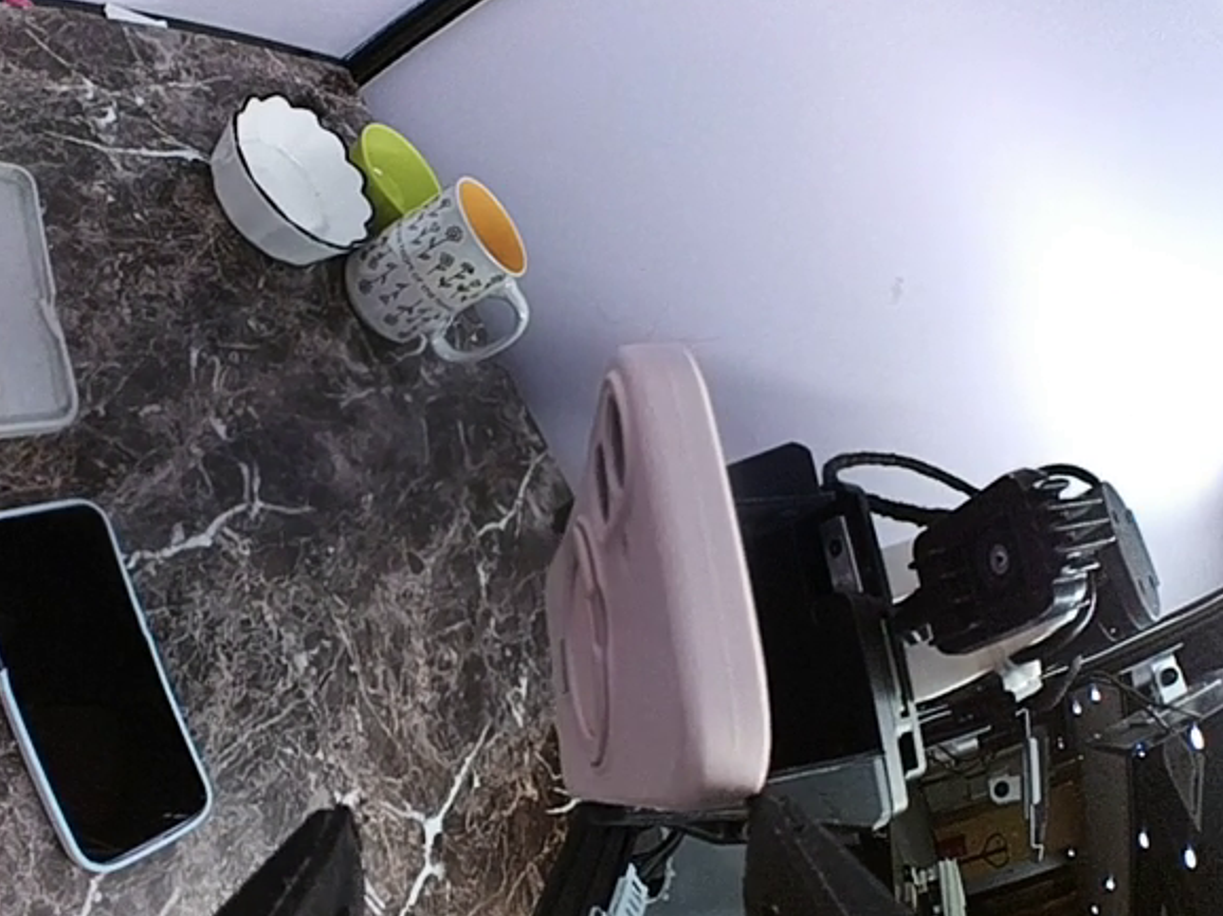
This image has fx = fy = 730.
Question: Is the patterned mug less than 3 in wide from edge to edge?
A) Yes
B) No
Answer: B)

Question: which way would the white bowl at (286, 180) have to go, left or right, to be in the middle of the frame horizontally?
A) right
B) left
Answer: A)

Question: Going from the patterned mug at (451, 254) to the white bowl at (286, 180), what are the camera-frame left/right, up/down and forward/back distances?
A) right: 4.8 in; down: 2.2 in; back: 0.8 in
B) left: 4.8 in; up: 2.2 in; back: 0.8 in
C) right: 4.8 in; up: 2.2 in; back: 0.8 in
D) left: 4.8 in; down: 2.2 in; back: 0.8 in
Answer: B)

